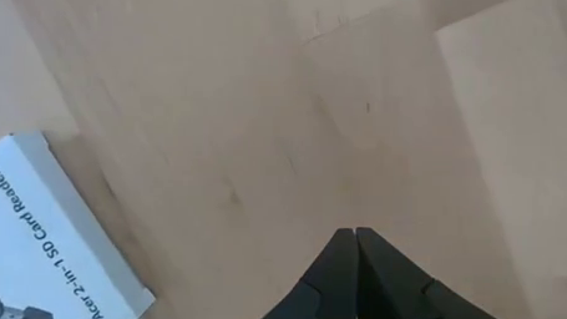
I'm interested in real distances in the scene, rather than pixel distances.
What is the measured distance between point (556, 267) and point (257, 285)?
0.124 meters

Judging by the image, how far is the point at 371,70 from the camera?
0.497 ft

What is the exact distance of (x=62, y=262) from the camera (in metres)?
0.157

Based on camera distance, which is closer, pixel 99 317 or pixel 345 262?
pixel 345 262

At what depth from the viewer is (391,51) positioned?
15.0 cm

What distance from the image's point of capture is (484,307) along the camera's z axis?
161mm

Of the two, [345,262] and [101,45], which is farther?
[101,45]

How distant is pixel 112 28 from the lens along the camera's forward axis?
6.21 inches

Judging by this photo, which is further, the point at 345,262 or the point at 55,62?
the point at 55,62

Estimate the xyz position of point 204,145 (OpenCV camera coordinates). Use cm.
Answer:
(-3.0, -0.5, 16.1)

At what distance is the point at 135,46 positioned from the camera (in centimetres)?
15.8

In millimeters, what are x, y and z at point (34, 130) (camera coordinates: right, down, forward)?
(-98, -11, 166)

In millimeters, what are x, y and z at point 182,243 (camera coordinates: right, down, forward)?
(-41, 35, 168)

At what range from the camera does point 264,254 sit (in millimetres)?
165

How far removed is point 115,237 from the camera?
6.70 inches

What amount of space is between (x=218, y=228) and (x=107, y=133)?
57mm

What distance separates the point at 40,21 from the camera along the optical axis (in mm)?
160

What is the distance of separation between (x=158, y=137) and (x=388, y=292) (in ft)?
0.393

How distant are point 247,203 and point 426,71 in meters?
0.086

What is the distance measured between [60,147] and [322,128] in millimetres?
104

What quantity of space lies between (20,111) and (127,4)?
0.197ft
